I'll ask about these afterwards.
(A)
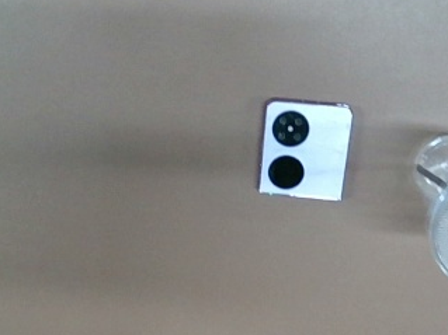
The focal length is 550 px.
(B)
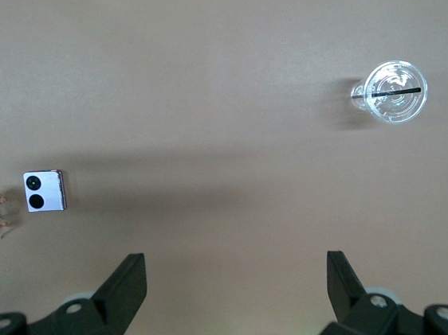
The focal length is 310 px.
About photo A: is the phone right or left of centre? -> right
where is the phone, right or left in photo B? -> left
